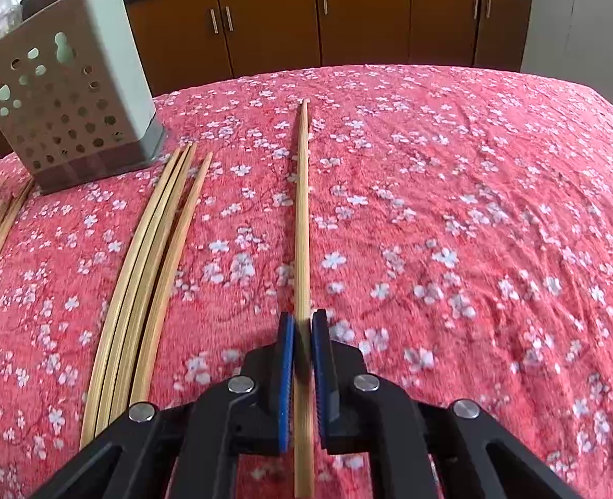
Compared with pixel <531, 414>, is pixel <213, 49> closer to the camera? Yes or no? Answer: No
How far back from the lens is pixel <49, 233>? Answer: Looks like 18.3 centimetres.
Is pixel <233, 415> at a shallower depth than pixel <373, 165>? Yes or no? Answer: Yes
